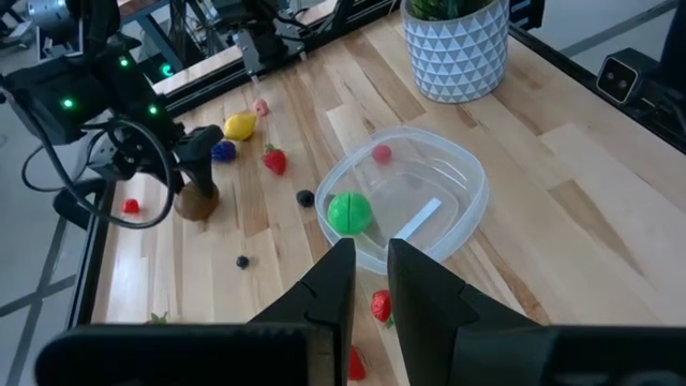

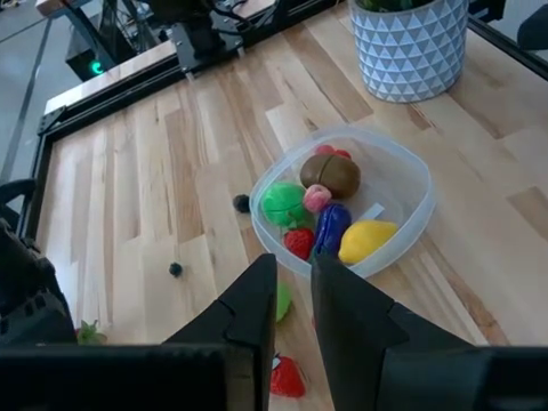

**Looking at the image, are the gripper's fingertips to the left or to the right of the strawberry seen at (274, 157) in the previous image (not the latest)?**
right

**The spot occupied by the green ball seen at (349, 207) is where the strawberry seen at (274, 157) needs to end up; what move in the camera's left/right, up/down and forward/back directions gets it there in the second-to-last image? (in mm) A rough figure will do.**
right 106; down 69; back 126

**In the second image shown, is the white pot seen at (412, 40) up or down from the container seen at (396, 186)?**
up

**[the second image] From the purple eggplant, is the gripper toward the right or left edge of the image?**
left

